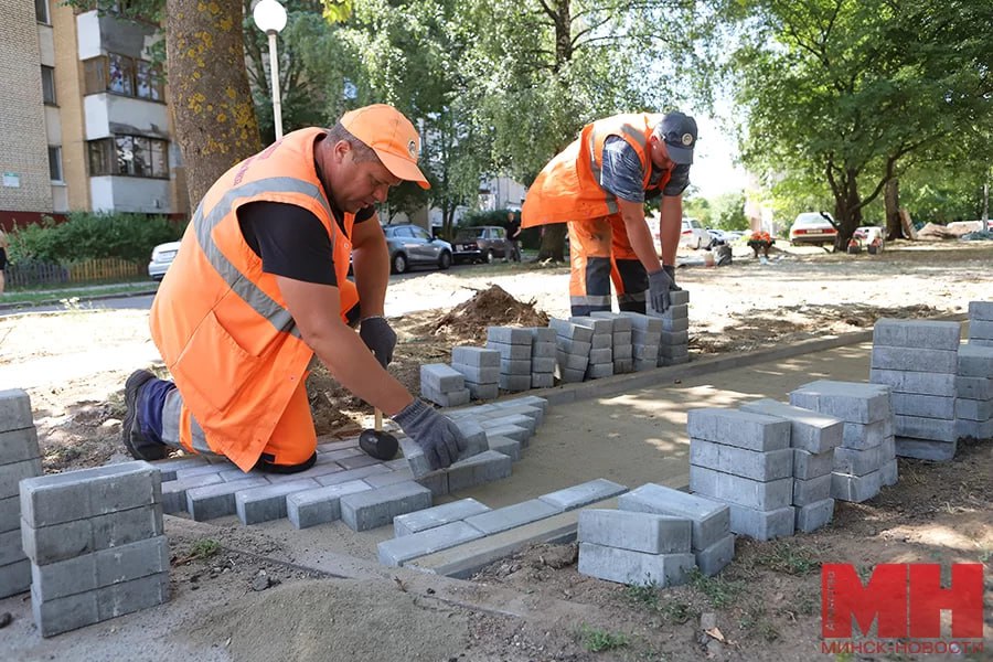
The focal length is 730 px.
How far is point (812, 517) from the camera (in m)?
2.688
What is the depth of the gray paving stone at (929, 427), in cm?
342.6
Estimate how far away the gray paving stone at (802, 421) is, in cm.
264.8
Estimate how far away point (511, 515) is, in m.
2.813
